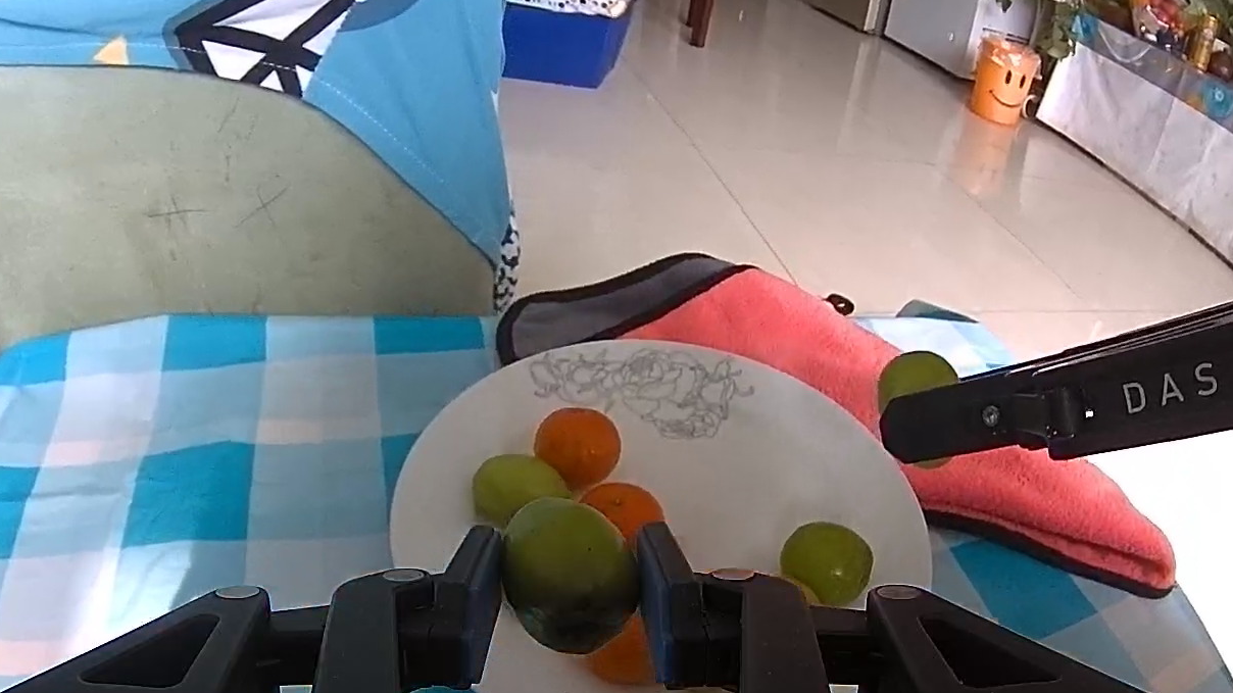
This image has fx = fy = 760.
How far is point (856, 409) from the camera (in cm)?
32.9
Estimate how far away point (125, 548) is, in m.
0.26
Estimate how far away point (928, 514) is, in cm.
30.1
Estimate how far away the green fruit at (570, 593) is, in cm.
15.0
